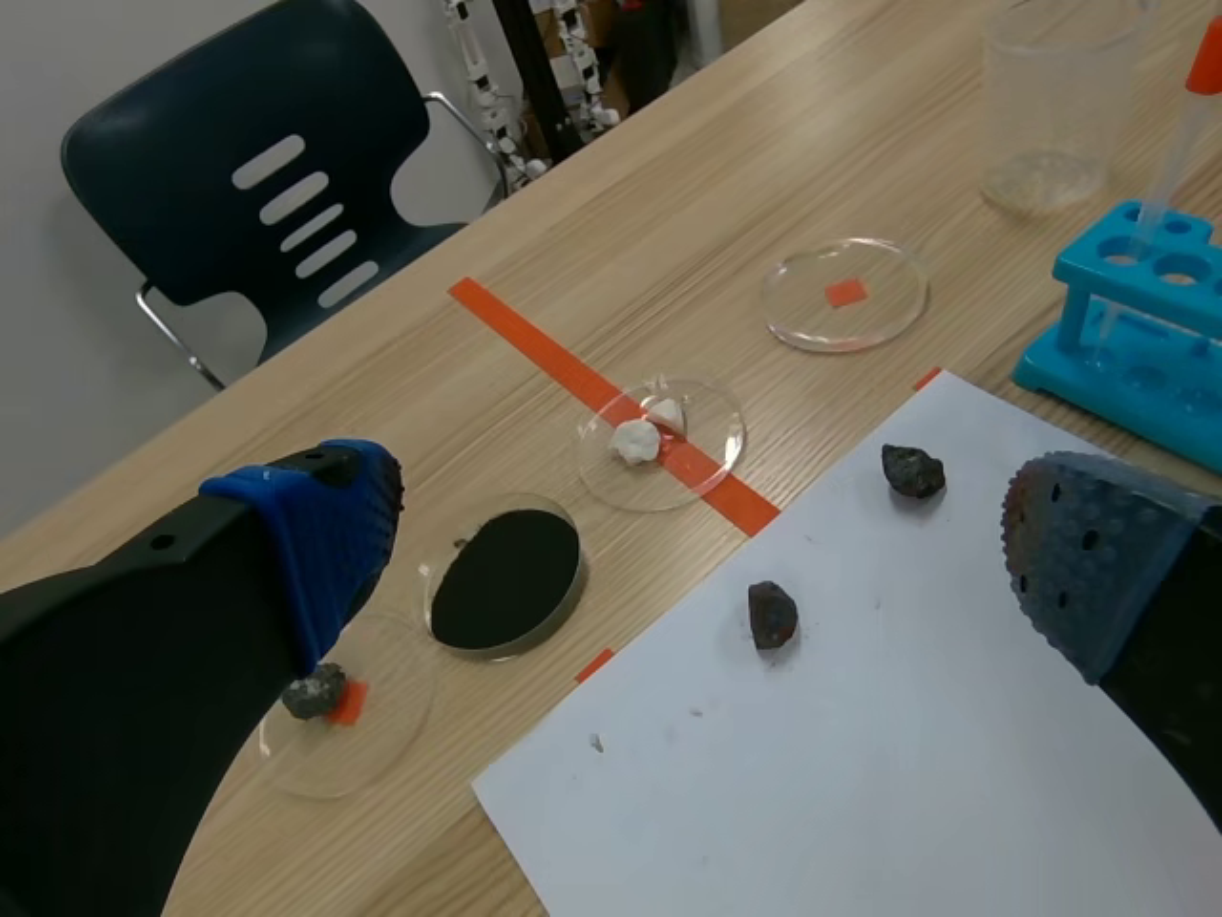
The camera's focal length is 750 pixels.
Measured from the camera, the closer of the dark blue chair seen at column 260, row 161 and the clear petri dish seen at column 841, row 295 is the clear petri dish.
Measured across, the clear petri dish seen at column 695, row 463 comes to 3.5 in.
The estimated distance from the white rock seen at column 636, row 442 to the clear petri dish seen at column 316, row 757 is 8.3 in.
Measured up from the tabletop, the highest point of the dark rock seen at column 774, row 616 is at 0.8 in.
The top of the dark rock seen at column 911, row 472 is 0.7 in above the tabletop.
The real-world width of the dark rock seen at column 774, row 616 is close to 0.8 in.
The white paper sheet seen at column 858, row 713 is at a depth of 11.2 in.
